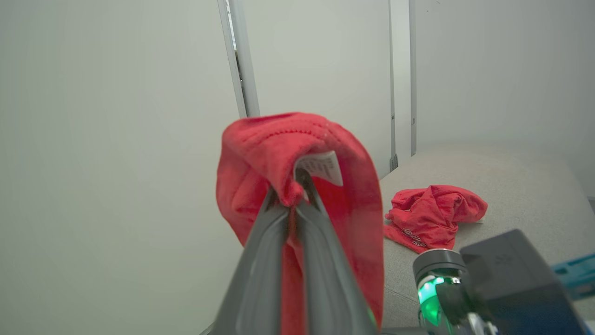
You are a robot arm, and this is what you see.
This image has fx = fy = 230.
[request] What distance is the spot at pixel (415, 121) from the camera at, in centimetres? Round it. Answer in JSON.
[reply] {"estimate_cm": 137}
[request] the depth at the spot at pixel (348, 190), in centimetres? Round it. Answer in JSON.
[reply] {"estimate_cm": 11}
[request] What's the depth to the spot at pixel (228, 267), in centimetres? Round it. Answer in JSON.
[reply] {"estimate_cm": 69}
[request] Find the distance between the spot at pixel (84, 127) and the camera. (Unit: centimetres) Round it. Answer in JSON.
[reply] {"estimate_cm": 42}
[request] What's nearer the camera in this picture, the spot at pixel (313, 145) or the spot at pixel (295, 43)? Answer in JSON.
[reply] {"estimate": "spot at pixel (313, 145)"}
